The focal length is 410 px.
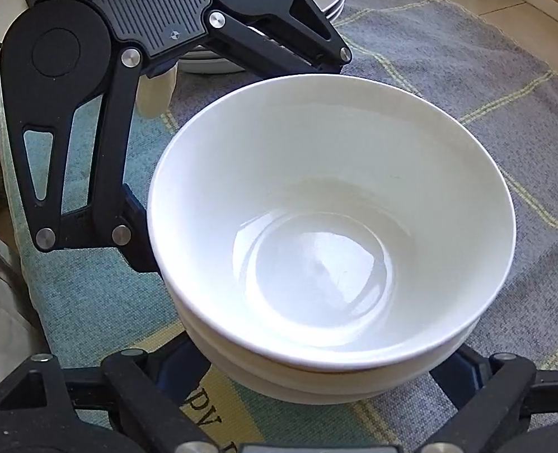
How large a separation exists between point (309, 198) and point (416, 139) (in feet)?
0.149

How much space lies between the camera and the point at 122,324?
0.196 meters

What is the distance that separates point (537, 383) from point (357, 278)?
0.240 feet

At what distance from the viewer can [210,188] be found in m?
0.137

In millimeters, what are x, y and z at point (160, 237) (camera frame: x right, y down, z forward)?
(-31, 3, 104)

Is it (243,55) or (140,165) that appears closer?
(243,55)

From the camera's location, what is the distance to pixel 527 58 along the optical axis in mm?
302

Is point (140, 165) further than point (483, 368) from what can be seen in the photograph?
Yes

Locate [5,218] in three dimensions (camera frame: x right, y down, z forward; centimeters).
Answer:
(-104.3, -3.4, 133.3)

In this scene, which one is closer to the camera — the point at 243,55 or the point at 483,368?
the point at 483,368

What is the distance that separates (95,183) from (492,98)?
0.276 metres

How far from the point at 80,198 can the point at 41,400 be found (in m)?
0.185

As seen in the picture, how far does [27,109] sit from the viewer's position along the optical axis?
0.118m

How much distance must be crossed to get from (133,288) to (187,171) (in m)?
0.105

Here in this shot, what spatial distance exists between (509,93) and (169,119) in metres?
0.255

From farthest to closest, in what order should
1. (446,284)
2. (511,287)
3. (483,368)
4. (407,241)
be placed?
(511,287) → (407,241) → (446,284) → (483,368)

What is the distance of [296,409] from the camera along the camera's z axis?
168 millimetres

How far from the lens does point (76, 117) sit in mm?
287

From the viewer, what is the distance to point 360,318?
5.25 inches

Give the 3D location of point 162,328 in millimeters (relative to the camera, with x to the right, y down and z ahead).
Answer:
(-58, 49, 196)

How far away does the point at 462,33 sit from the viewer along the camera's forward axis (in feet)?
1.067

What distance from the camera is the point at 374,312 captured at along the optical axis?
0.439 ft

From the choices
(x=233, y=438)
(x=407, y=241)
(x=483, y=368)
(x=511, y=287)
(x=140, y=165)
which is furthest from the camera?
(x=140, y=165)
